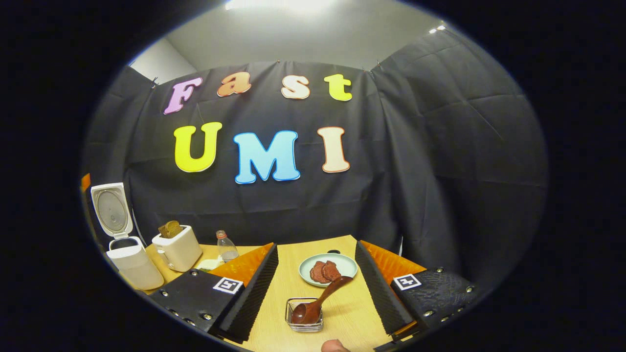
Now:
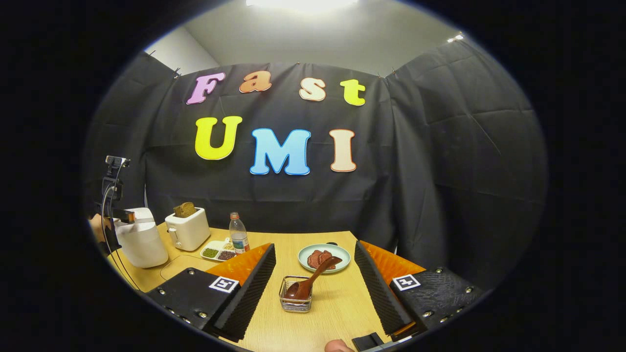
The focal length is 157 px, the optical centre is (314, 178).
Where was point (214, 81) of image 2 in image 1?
[191, 87]
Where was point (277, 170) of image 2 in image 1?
[264, 177]
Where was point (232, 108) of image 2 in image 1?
[210, 114]
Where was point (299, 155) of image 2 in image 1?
[287, 158]
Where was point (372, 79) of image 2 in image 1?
[357, 73]
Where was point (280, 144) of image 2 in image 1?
[266, 149]
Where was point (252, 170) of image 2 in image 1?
[238, 179]
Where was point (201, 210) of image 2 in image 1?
[188, 228]
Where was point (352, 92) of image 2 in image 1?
[337, 87]
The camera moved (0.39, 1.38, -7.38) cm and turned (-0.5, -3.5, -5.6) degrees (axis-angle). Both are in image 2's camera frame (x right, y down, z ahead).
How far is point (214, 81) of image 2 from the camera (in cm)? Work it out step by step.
Same point in image 1: (191, 87)
Lens distortion: too large to triangulate
Estimated depth ≈ 74.4 cm
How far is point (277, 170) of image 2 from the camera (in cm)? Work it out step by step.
Same point in image 1: (264, 177)
Lens distortion: small
Without the rotation = (264, 177) rotated by (0.5, 3.5, 5.6) degrees = (275, 171)
Parallax in x = 275 - 277 = -2 px, too small to triangulate
Estimated depth ≈ 87.5 cm
